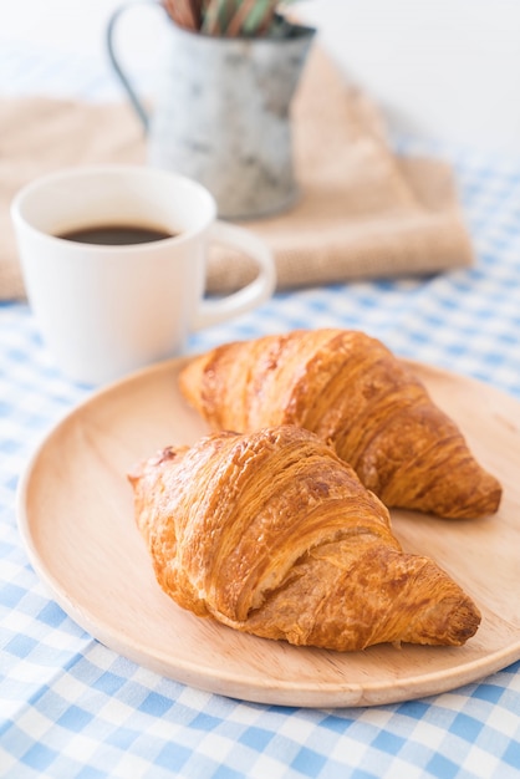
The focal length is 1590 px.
<question>More than 7 cm wide: is that true of the white coffee cup? Return a boolean.</question>
<answer>True</answer>
<question>More than 3 cm wide: is that true of the golden brown croissant at (x=289, y=545)? Return a boolean.</question>
<answer>True</answer>
<question>For my depth test, please say which of the cup handle at (x=246, y=291) and the golden brown croissant at (x=289, y=545) is the farther object.</question>
<answer>cup handle</answer>
